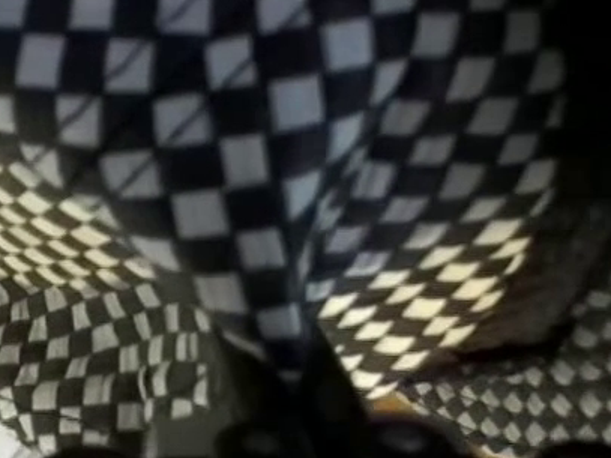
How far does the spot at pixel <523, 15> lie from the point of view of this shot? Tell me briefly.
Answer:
The estimated depth of the spot at pixel <523, 15> from the camera is 0.157 meters.
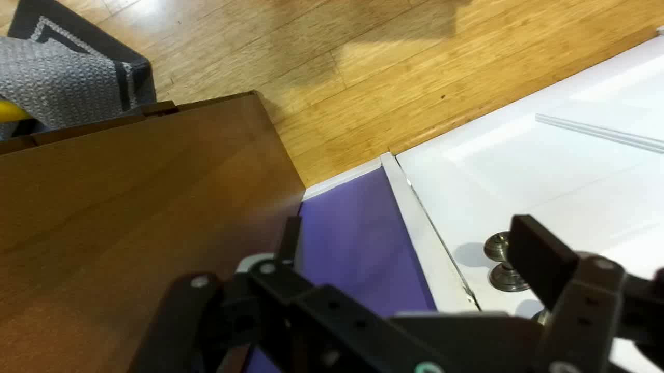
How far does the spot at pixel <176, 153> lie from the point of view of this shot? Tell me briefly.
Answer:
The estimated depth of the spot at pixel <176, 153> from the camera is 0.658 meters.
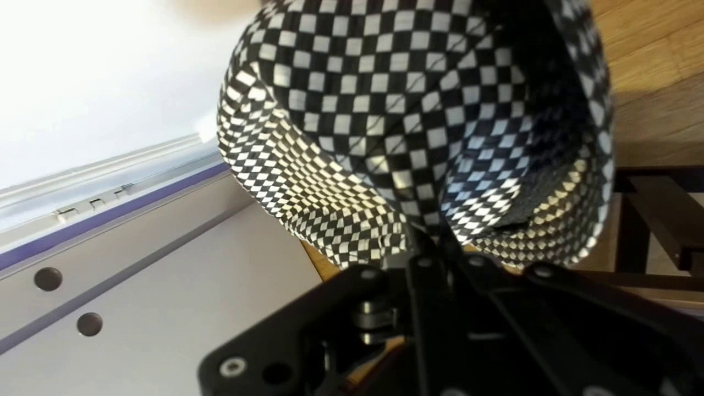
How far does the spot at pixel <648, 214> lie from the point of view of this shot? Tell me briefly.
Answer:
The estimated depth of the spot at pixel <648, 214> from the camera is 0.988 meters.
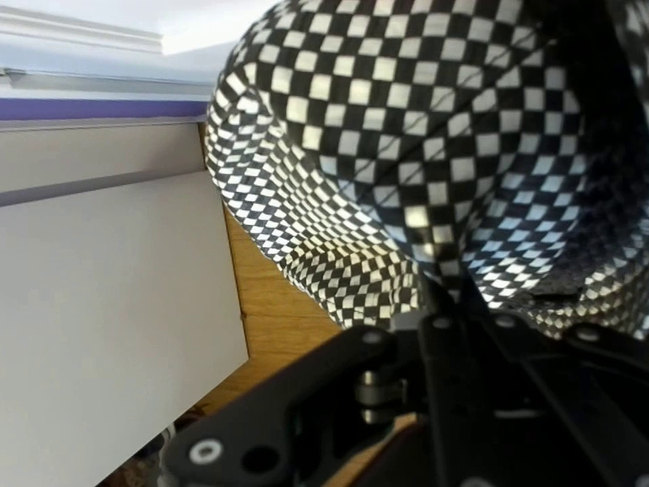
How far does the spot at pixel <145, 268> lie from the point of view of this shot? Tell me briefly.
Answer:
The estimated depth of the spot at pixel <145, 268> from the camera is 1.369 meters.
